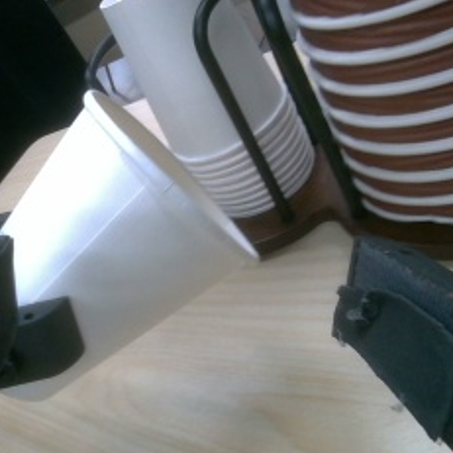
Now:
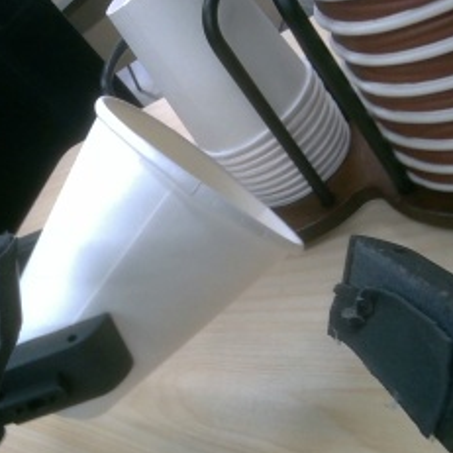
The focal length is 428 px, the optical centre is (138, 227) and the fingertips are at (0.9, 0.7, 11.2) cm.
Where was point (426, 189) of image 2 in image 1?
[376, 216]
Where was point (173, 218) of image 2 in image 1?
[143, 214]
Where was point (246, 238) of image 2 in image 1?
[208, 242]
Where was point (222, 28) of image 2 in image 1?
[210, 39]
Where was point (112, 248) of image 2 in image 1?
[80, 235]
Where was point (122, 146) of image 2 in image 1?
[105, 138]
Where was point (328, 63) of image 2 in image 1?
[304, 87]
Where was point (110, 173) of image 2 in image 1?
[91, 159]
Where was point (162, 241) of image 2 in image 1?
[130, 235]
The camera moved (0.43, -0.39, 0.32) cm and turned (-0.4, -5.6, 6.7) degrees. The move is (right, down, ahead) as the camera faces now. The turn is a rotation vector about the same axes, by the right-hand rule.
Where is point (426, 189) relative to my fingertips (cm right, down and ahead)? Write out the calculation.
Match in image 1: (376, 216)
Lens distortion: small
With the camera's turn undone = (376, 216) rotated by (0.4, 5.6, -6.7) degrees = (431, 180)
Disparity in y = 180 − 189 = -9 px, too small to triangulate
Estimated depth ≈ 18.7 cm
Right of the camera = (x − centre x) × depth ÷ focal length = (426 − 138) × 18.7 ÷ 428 = 12.6 cm
Down from the camera = (y − centre y) × depth ÷ focal length = (189 − 227) × 18.7 ÷ 428 = -1.7 cm
From the fingertips = (right, down, depth) − fingertips = (12.6, -1.7, 18.7) − (0.9, 0.7, 11.2) = (11.7, -2.4, 7.5) cm
Between the fingers? no
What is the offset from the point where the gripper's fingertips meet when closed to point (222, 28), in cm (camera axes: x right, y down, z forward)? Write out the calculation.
Match in image 1: (210, 39)
Lens distortion: small
With the camera's turn undone = (210, 39) rotated by (0.4, 5.6, -6.7) degrees = (231, 22)
Disparity in x = 231 − 222 = 9 px, too small to triangulate
Estimated depth ≈ 18.9 cm
Right of the camera = (x − centre x) × depth ÷ focal length = (222 − 138) × 18.9 ÷ 428 = 3.7 cm
Down from the camera = (y − centre y) × depth ÷ focal length = (28 − 227) × 18.9 ÷ 428 = -8.8 cm
From the fingertips = (right, down, depth) − fingertips = (3.7, -8.8, 18.9) − (0.9, 0.7, 11.2) = (2.8, -9.5, 7.7) cm
Between the fingers? no
